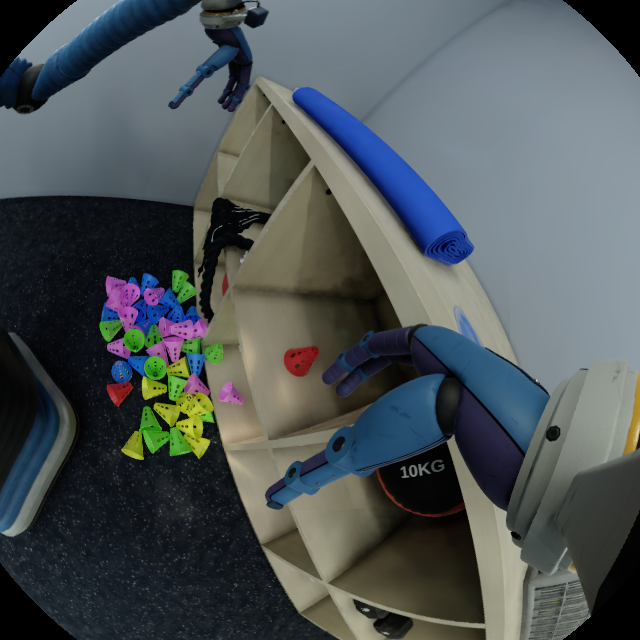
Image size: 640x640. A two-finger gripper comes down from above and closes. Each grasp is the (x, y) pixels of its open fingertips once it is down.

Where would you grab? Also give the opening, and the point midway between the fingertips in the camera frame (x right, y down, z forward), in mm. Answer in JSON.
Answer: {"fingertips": [[297, 343], [313, 368]], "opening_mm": 70, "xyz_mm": [-34, 86, 568]}

